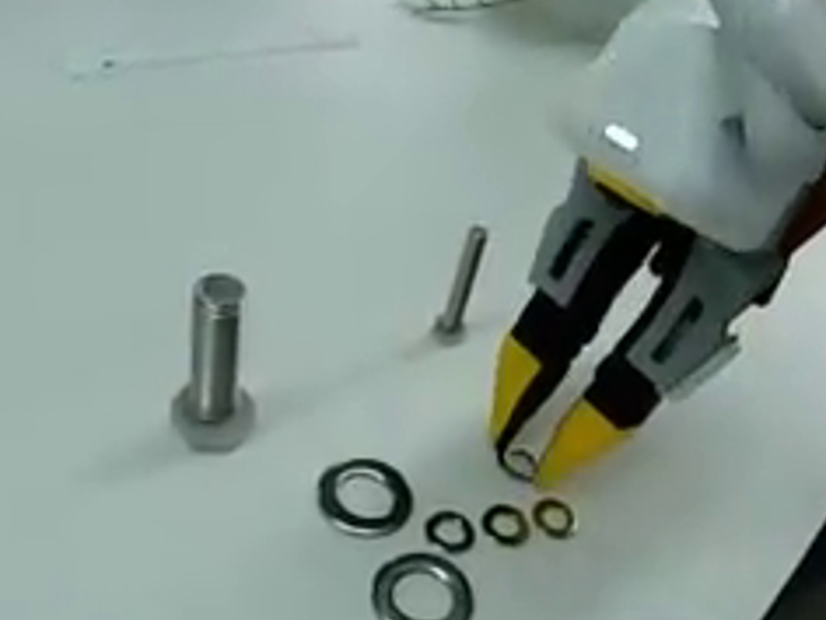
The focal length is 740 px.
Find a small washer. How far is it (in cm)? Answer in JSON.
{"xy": [337, 513], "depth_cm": 27.0}
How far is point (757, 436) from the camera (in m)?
0.349
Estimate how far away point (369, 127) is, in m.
0.545
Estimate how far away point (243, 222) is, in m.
0.412
